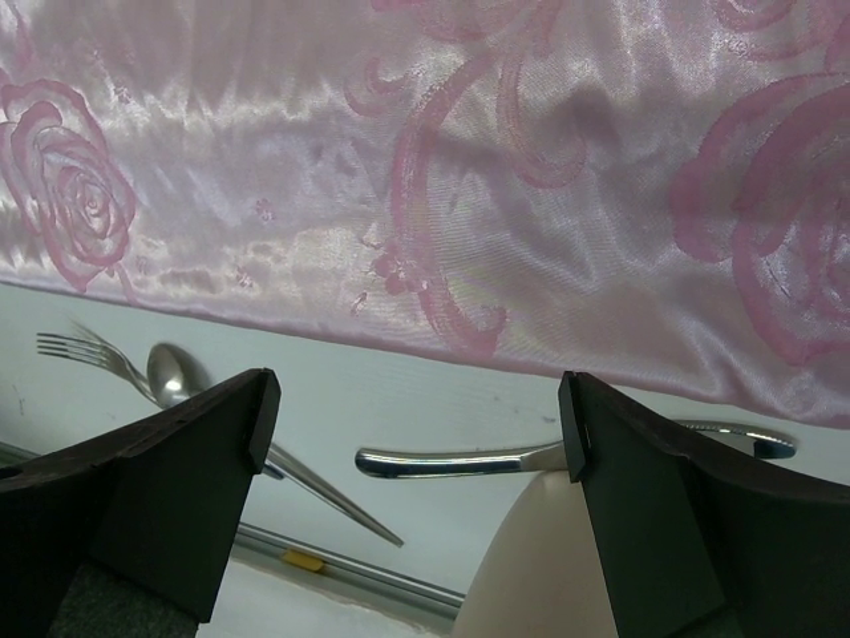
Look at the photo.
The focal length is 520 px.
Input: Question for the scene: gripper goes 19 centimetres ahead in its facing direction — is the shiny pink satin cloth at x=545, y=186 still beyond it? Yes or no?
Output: no
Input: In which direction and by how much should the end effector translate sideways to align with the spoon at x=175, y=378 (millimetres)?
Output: About 164 millimetres left, I think.
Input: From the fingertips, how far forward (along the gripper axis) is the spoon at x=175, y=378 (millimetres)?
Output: 103 millimetres more.
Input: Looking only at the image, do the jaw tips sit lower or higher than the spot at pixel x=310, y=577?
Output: The jaw tips are higher in the image.
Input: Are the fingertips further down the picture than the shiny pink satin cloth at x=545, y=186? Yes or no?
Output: Yes.
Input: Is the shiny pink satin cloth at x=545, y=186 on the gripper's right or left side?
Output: Right, I think.
